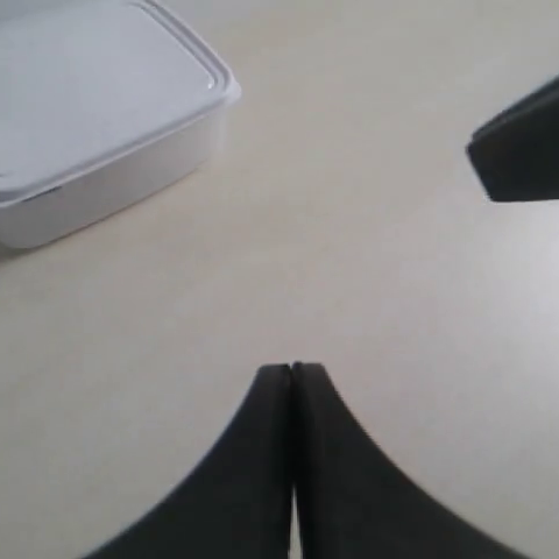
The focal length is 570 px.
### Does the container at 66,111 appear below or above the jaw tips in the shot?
above

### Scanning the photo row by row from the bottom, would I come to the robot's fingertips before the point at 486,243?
yes

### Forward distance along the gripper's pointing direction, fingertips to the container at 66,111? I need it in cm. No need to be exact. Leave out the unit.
25

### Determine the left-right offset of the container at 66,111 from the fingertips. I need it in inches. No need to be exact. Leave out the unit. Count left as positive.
5

